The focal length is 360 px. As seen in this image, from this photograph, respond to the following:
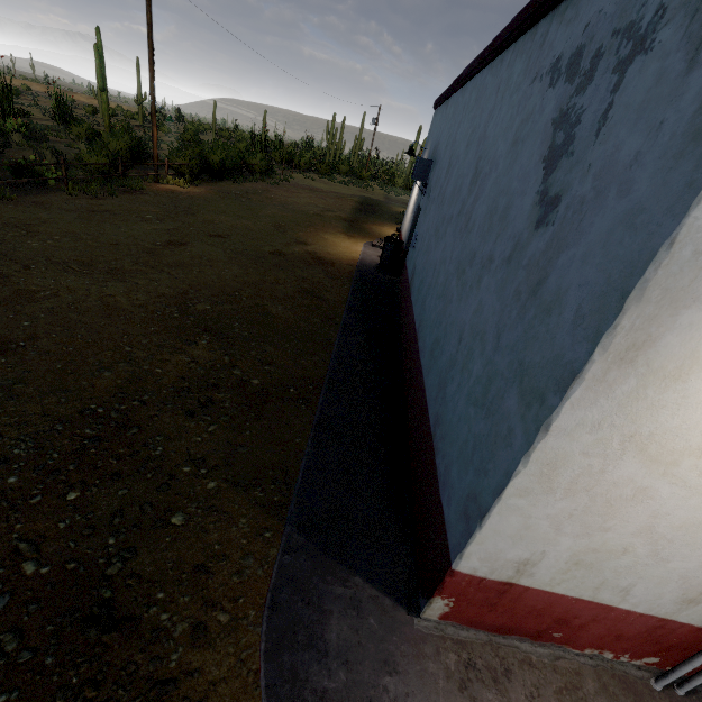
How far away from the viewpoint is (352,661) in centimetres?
273

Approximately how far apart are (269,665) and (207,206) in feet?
48.5

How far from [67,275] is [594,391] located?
8.40 m

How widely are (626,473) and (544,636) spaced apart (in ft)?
6.39

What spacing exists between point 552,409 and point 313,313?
6235 millimetres

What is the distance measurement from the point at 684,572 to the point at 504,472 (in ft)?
4.95

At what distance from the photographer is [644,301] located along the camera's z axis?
161 cm

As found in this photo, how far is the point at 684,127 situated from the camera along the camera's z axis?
5.11 ft

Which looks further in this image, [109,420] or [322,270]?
[322,270]

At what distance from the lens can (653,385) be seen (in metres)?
1.81

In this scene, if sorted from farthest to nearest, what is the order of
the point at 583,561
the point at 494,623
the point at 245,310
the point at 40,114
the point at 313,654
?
the point at 40,114
the point at 245,310
the point at 494,623
the point at 313,654
the point at 583,561

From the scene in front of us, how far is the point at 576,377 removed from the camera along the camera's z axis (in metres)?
1.85

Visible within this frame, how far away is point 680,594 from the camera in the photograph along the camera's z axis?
2608 mm

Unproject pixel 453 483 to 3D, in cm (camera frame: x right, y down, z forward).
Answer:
(87, 113, 308)

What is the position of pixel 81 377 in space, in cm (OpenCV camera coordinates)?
(-350, 34, 464)

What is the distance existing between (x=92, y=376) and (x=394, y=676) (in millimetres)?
4704

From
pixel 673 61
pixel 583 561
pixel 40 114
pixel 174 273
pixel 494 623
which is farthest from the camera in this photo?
pixel 40 114

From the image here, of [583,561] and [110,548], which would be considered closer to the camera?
[583,561]

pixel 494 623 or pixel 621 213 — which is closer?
pixel 621 213

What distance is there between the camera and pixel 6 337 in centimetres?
495

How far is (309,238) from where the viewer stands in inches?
515

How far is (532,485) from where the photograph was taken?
2.22 meters

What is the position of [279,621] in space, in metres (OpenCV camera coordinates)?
(-0.57, 2.14, 2.84)
